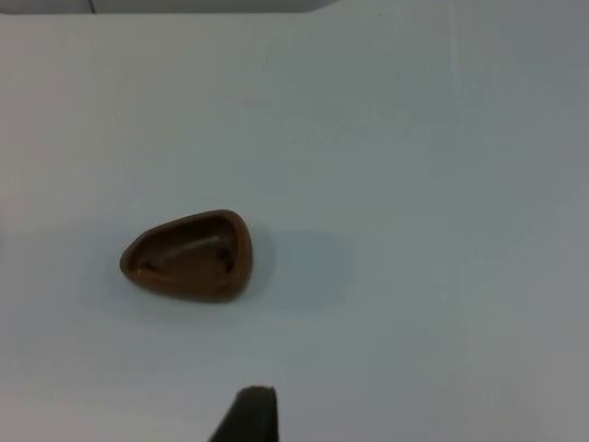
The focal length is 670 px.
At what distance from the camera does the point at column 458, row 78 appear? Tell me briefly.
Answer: Looks like 63.9 cm.
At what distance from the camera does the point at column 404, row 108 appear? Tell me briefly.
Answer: Looks like 61.4 cm.
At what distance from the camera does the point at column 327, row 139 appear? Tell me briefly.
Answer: Looks like 59.3 cm.
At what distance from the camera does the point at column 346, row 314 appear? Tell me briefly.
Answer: Looks like 46.6 cm.
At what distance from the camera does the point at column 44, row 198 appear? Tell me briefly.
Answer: Looks like 56.6 cm.
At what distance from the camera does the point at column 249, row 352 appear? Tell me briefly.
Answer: Looks like 45.1 cm.
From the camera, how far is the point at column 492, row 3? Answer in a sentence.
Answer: The depth is 72.1 cm.
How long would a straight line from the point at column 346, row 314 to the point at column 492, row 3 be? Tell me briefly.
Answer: Straight line: 42.6 cm.
